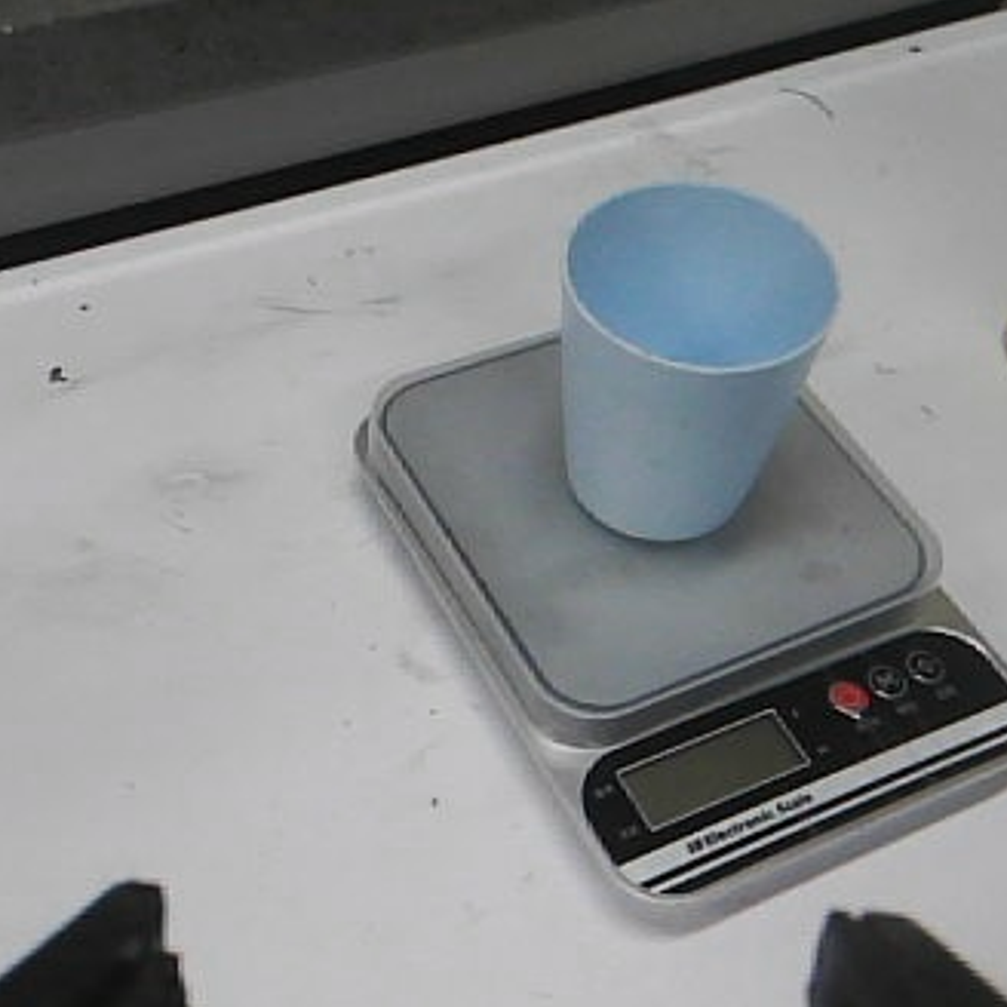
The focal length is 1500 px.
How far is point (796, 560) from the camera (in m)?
0.458
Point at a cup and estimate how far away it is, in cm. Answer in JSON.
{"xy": [695, 287], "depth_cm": 44.3}
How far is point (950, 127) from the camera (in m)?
0.667
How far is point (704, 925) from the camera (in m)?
0.422
